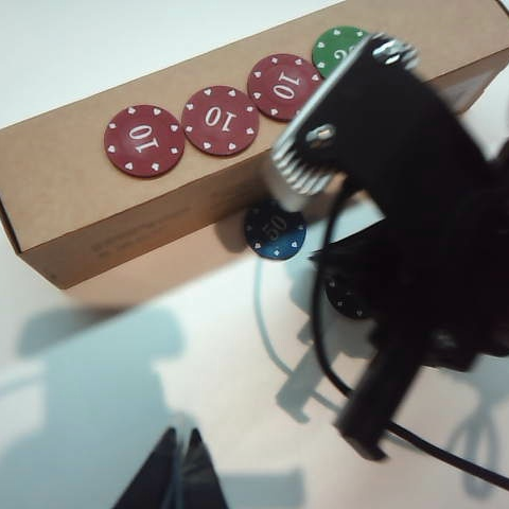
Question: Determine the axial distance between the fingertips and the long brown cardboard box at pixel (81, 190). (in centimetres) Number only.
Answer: 14.8

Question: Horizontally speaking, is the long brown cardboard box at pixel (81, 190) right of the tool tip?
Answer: nope

